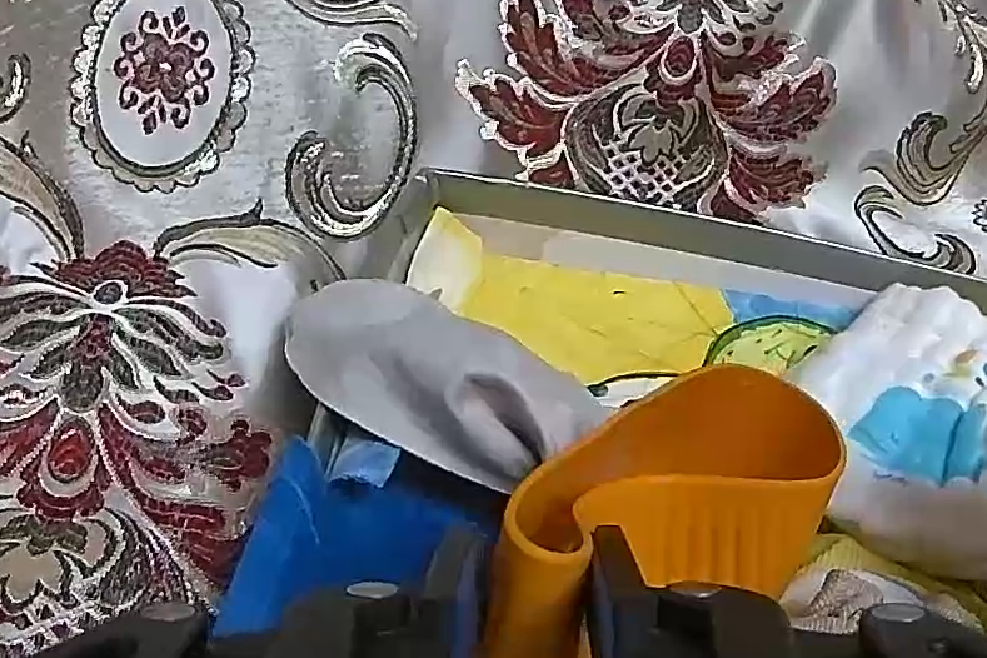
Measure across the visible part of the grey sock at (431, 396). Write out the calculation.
Physical size ≈ 3.5 cm
Edges: (405, 450), (470, 320)
Size in pixels = √((470 - 405)² + (450 - 320)²) = 145 px
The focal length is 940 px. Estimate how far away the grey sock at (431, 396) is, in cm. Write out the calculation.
Distance = focal length · physical size / size in pixels = 940 · 3.5 / 145 = 22.7 cm
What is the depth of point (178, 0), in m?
0.304
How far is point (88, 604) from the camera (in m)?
0.180
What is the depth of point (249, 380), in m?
0.244
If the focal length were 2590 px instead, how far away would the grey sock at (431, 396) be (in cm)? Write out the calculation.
Distance = focal length · physical size / size in pixels = 2590 · 3.5 / 145 = 62.5 cm
